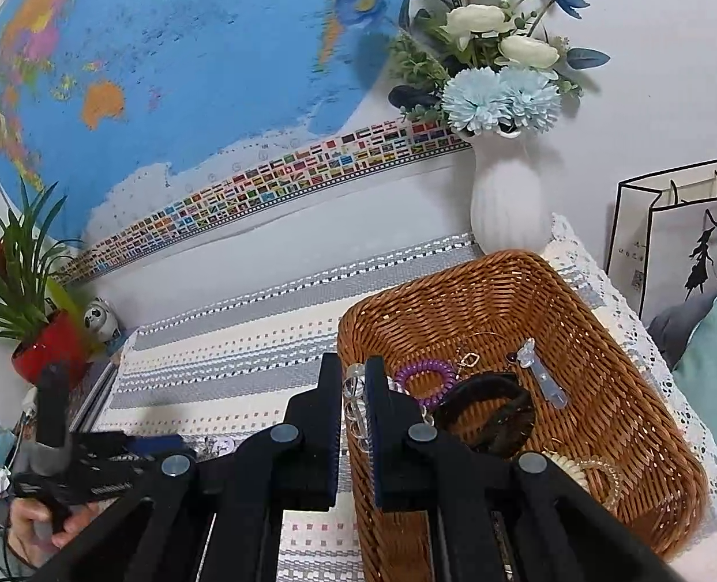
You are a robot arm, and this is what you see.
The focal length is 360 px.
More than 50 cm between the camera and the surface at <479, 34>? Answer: nope
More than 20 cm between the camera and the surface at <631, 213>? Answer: yep
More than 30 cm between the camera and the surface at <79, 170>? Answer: yep
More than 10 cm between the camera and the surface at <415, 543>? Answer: yep
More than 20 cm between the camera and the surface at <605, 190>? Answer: yep
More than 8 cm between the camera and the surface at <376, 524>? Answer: yep
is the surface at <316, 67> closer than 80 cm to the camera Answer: yep
